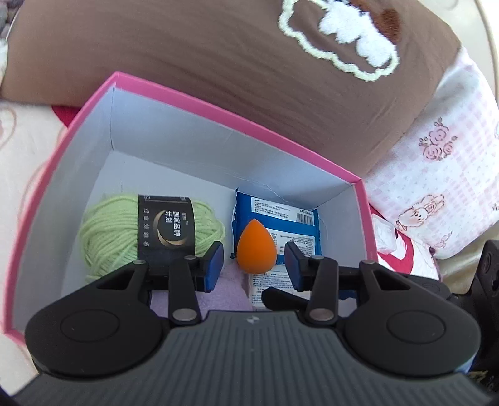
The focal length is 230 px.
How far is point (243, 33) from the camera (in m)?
0.197
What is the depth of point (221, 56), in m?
0.208
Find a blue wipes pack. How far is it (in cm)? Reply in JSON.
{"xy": [280, 212], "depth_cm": 28.4}
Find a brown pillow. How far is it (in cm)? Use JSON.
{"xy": [218, 47], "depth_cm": 20.1}
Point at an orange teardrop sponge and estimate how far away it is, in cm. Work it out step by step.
Position in the image: (256, 247)
Endpoints: (256, 219), (256, 273)
Apparent size = 273 − 219 = 54 px
Actual size ≈ 5.2 cm
Distance = focal length × actual size / apparent size = 230 × 5.2 / 54 = 22.1 cm
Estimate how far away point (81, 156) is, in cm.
14.7
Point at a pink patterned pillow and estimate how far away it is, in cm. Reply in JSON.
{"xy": [436, 162], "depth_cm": 33.2}
